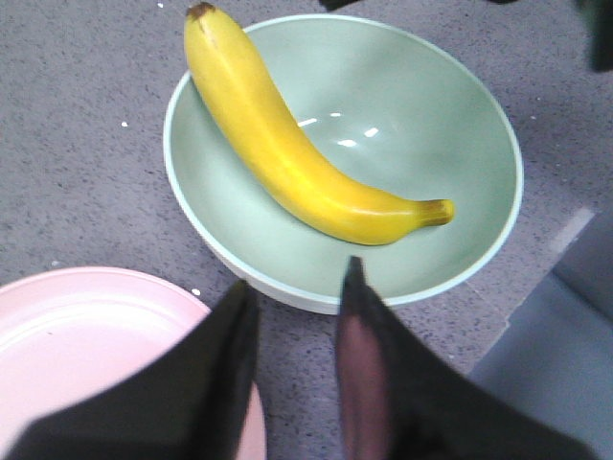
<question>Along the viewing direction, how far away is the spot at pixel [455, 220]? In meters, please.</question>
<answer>0.282</answer>
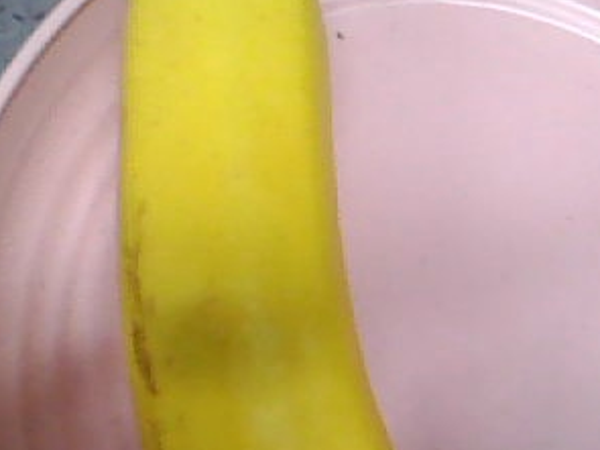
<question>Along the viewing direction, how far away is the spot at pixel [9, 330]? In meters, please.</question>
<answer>0.174</answer>
